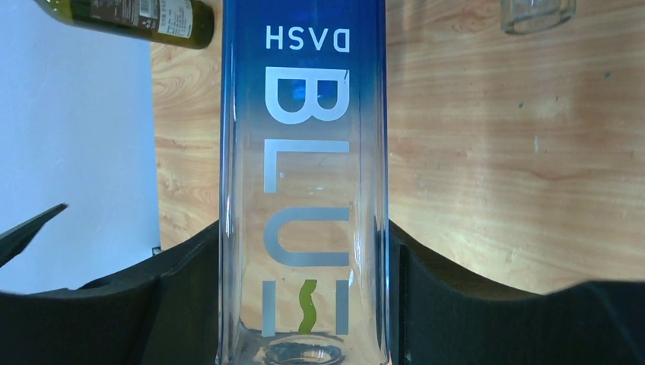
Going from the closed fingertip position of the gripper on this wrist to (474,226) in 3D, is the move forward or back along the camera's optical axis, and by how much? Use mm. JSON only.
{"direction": "forward", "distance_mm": 103}

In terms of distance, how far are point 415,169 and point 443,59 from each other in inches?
3.58

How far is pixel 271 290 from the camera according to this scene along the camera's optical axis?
0.338 feet

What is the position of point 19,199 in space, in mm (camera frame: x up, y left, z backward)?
(-37, 573, -619)

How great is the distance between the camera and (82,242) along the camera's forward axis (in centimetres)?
69.9

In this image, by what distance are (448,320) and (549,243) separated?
0.200 m

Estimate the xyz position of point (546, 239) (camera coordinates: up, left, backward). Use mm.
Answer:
(-40, -153, -218)

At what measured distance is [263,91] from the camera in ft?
0.350

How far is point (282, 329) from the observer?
4.00 inches

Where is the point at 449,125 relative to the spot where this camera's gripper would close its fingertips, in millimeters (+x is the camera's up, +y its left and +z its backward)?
(63, -109, -110)

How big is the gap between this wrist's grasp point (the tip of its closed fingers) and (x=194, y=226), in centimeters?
53.3

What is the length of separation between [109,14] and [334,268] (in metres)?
0.474

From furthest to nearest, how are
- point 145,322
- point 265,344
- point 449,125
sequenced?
point 449,125
point 265,344
point 145,322

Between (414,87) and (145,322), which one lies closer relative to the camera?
(145,322)

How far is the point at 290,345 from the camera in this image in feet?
0.331

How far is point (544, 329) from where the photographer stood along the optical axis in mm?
42

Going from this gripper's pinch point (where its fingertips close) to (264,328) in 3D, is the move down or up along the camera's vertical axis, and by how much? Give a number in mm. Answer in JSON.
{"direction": "down", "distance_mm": 27}

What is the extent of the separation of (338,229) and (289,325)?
3.4 cm

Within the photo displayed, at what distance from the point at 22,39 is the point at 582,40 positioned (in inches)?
32.65

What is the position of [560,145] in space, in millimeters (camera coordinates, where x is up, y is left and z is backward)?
(22, -155, -209)

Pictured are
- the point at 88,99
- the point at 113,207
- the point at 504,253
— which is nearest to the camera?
the point at 504,253

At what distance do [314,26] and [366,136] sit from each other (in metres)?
0.041

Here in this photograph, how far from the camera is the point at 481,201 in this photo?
0.247 metres

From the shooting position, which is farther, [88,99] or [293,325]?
[88,99]

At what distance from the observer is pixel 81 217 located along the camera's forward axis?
0.693 metres

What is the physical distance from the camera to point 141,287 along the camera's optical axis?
0.070m

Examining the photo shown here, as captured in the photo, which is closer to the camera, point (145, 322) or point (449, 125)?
point (145, 322)
